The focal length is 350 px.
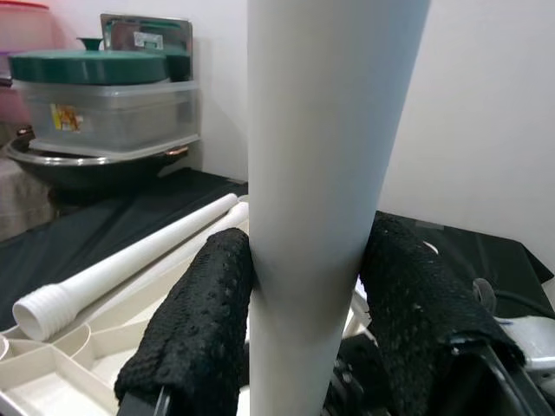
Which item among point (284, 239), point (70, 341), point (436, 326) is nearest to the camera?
point (436, 326)

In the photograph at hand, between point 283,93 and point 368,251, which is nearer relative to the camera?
point 283,93

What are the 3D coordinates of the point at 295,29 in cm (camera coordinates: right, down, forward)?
(0.3, -3.0, 6.0)

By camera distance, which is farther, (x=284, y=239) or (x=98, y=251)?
(x=98, y=251)

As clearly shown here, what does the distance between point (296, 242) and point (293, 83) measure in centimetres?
3.3

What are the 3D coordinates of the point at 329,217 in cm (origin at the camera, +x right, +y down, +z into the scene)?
(1.1, 0.2, 7.5)

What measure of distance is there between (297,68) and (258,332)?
7.3cm

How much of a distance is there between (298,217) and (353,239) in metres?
0.01

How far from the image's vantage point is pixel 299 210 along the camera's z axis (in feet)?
0.24

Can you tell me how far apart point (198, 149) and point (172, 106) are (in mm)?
138

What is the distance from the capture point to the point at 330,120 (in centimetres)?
6.5

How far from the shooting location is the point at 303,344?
0.10 m

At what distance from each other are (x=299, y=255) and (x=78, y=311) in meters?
0.29

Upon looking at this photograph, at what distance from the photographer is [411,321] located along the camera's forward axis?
0.06 meters

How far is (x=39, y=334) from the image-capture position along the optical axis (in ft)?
0.87

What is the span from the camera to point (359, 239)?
0.270 ft

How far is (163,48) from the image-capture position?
0.72 m

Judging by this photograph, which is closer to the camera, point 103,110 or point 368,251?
point 368,251

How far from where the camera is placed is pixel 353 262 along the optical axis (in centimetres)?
8.6

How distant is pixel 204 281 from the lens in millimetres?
68

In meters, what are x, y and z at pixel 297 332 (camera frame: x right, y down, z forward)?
(0.005, 0.033, 0.094)

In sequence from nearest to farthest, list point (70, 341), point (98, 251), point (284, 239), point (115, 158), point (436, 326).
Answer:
point (436, 326) → point (284, 239) → point (70, 341) → point (98, 251) → point (115, 158)

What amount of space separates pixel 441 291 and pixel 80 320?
12.68 inches
